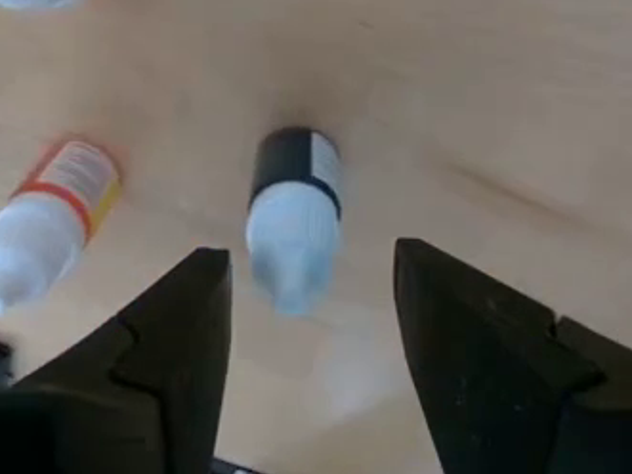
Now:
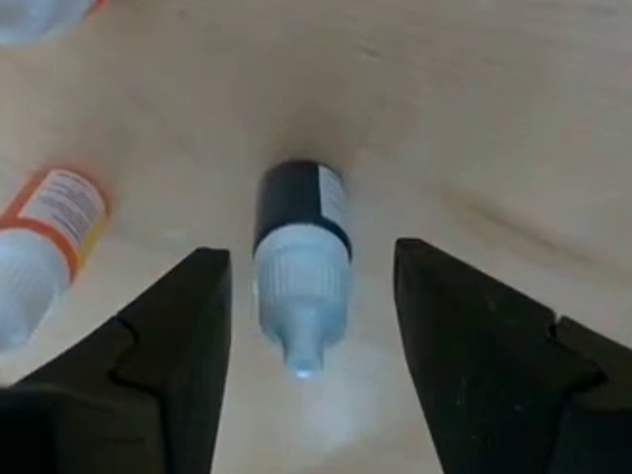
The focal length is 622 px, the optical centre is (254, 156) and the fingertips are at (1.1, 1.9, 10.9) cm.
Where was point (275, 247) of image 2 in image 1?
[267, 202]
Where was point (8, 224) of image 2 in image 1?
[29, 188]
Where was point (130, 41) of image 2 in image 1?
[136, 17]
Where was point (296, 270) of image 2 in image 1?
[285, 221]
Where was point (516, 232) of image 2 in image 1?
[505, 194]
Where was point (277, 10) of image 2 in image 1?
out of view
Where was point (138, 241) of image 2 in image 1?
[148, 208]
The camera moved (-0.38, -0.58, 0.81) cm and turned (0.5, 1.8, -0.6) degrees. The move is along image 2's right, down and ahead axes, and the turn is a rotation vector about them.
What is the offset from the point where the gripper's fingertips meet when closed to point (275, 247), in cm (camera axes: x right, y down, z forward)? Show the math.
In image 1: (267, 202)
Lens distortion: small
Corrected for the turn = (267, 202) rotated by (-0.5, -1.8, 0.6) degrees = (247, 207)
Disparity in y = 207 - 247 = -40 px
Pixels from centre = 207 - 156 = 51 px
Depth = (focal length * move down - pixels from centre * move ahead) / disparity = (622 * (-0.58) - 51 * 0.81) / (-40) = (-360.76 - 41.31) / (-40) = -402.07 / (-40) = 10.1 cm
Right of the camera = (x - centre x) * depth / focal length = (275 - 254) * 10.1 / 622 = 0.3 cm
Down from the camera = (y - centre y) * depth / focal length = (247 - 156) * 10.1 / 622 = 1.5 cm
From the fingertips = (right, down, depth) - fingertips = (0.3, 1.5, 10.1) - (1.1, 1.9, 10.9) = (-0.8, -0.4, -0.8) cm
Between the fingers? yes
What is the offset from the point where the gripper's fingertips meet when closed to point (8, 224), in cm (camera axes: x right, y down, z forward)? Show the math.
In image 1: (29, 188)
Lens distortion: small
Corrected for the turn = (29, 188) rotated by (-0.5, -1.8, 0.6) degrees = (6, 191)
Disparity in y = 191 - 224 = -33 px
Pixels from centre = 191 - 156 = 35 px
Depth = (focal length * move down - pixels from centre * move ahead) / disparity = (622 * (-0.58) - 35 * 0.81) / (-33) = (-360.76 - 28.35) / (-33) = -389.11 / (-33) = 11.8 cm
Right of the camera = (x - centre x) * depth / focal length = (8 - 254) * 11.8 / 622 = -4.7 cm
Down from the camera = (y - centre y) * depth / focal length = (224 - 156) * 11.8 / 622 = 1.3 cm
From the fingertips = (right, down, depth) - fingertips = (-4.7, 1.3, 11.8) - (1.1, 1.9, 10.9) = (-5.8, -0.6, 0.9) cm
Between the fingers? no
